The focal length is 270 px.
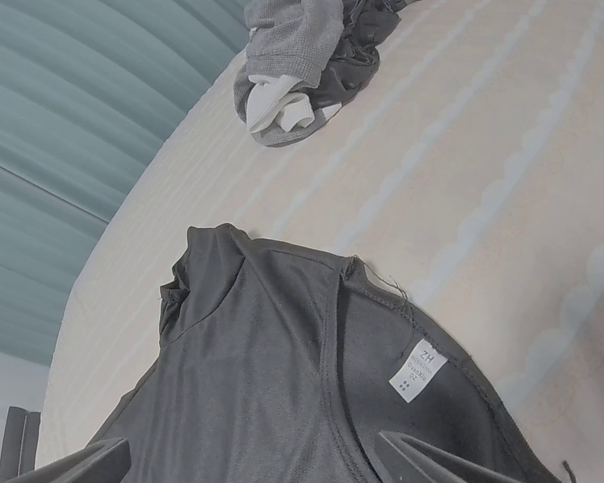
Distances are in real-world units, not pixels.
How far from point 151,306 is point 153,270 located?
89mm

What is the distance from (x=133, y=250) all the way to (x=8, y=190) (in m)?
1.32

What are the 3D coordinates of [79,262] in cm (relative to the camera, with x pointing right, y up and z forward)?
(-145.3, -7.2, 143.2)

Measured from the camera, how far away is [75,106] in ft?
3.51

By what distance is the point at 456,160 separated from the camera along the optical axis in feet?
0.64

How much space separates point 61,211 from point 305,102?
167.9cm

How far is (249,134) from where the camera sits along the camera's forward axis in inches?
17.68

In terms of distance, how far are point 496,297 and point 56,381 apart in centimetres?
114.5

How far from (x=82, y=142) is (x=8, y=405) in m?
2.07

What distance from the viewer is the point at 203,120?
0.80m

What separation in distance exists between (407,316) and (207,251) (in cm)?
23.8

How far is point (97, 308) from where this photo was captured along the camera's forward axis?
1.982 ft

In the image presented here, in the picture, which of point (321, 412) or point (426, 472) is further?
point (321, 412)

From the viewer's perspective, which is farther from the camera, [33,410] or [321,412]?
[33,410]

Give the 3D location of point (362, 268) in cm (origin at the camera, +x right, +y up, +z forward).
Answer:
(3.9, -1.7, 17.8)

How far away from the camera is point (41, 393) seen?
1365mm

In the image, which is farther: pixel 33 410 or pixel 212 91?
pixel 33 410

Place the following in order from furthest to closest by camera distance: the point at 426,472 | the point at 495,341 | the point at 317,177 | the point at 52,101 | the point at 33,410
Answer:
the point at 33,410 → the point at 52,101 → the point at 317,177 → the point at 495,341 → the point at 426,472

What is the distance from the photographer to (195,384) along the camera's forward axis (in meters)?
0.21

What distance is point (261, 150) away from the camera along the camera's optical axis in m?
0.39

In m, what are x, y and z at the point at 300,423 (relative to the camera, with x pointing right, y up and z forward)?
(0.003, -0.112, 0.146)

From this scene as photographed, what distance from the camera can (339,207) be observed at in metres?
0.24

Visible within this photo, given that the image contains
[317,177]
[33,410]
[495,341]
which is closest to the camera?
[495,341]
